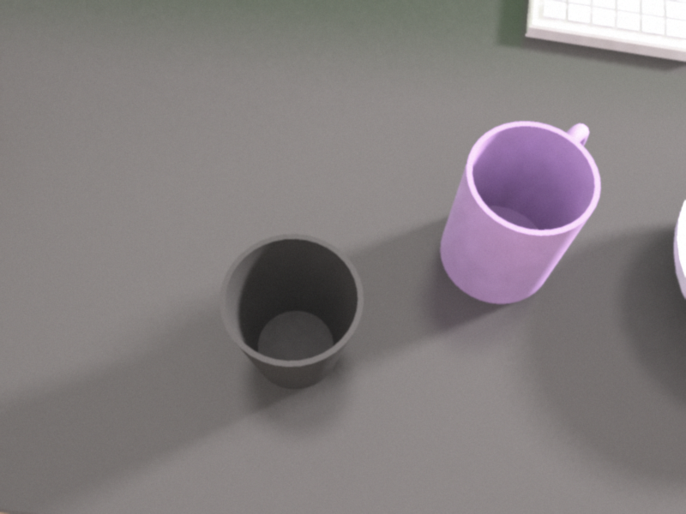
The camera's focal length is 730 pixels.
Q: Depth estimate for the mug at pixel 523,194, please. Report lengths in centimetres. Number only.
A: 48.0
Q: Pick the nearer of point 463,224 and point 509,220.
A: point 463,224
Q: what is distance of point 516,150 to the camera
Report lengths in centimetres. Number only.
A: 44.1
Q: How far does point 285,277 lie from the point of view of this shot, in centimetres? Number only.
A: 42.9
